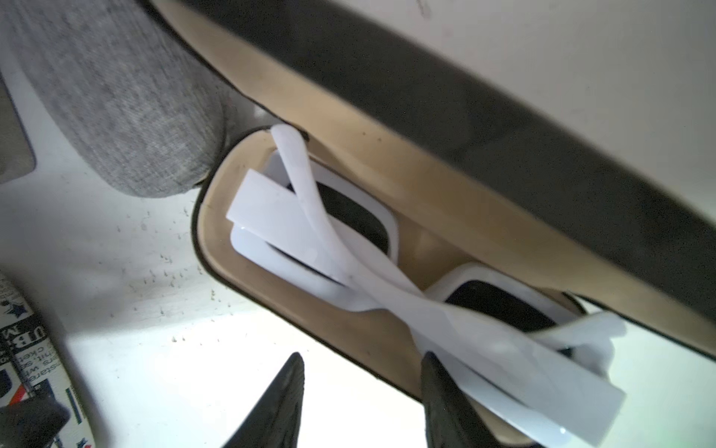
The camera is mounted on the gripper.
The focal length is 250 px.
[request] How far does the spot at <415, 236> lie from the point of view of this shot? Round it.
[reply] 11 cm
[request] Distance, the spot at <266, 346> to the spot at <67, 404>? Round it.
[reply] 14 cm
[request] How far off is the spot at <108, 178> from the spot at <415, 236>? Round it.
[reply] 12 cm
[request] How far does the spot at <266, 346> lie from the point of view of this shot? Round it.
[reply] 14 cm
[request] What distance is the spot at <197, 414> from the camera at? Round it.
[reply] 16 cm
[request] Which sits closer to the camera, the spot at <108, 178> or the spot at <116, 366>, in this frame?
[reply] the spot at <108, 178>
